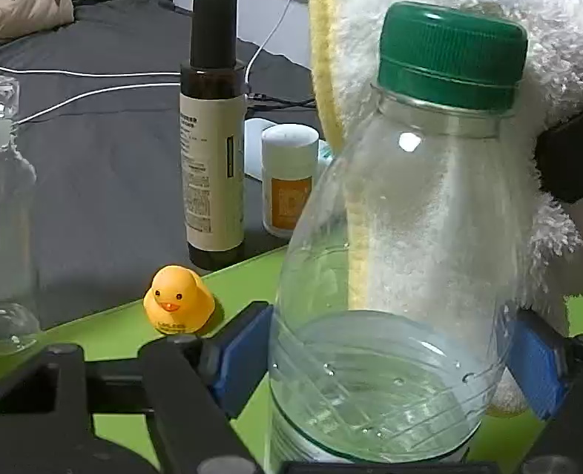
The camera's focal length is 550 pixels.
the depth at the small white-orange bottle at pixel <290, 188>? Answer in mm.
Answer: ~437 mm
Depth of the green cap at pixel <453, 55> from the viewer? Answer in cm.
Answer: ~10.1 cm
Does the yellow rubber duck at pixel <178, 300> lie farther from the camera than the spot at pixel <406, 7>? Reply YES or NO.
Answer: YES
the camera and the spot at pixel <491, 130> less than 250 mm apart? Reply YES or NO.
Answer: YES
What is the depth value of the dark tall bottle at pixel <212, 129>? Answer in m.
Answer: ~0.361 m
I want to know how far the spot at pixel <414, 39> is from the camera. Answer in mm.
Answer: ~103 mm
